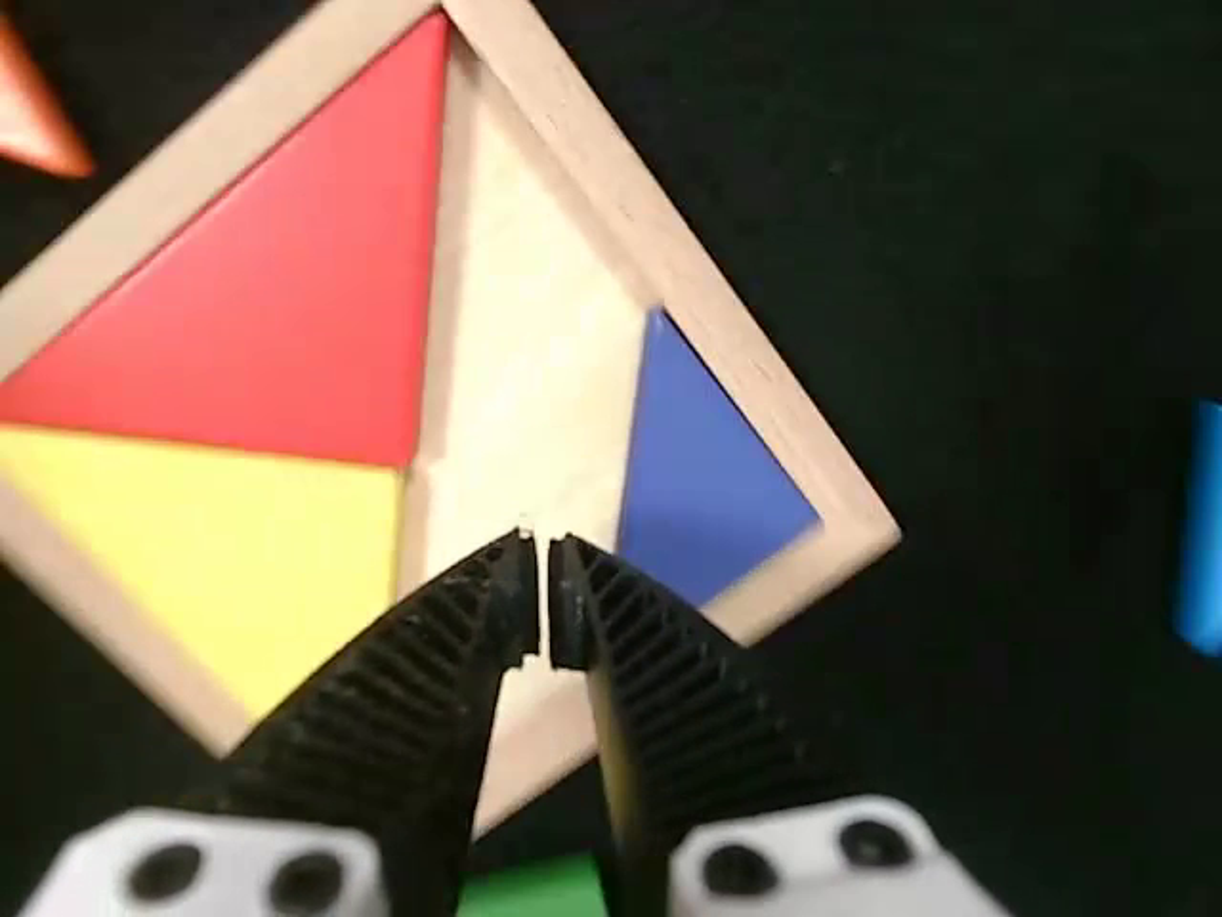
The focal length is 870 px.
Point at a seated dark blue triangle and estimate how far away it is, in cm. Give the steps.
Location: (707, 470)
Endpoints: (623, 504), (742, 414)
Size in the image = √((742 − 623)² + (504 − 414)²) = 149 px
Real size ≈ 2.6 cm
Distance from the camera = focal length × real size ÷ size in the image = 870 × 2.6 ÷ 149 = 15.2 cm
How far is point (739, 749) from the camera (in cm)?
9.1
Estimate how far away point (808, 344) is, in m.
0.154
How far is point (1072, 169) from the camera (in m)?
0.150
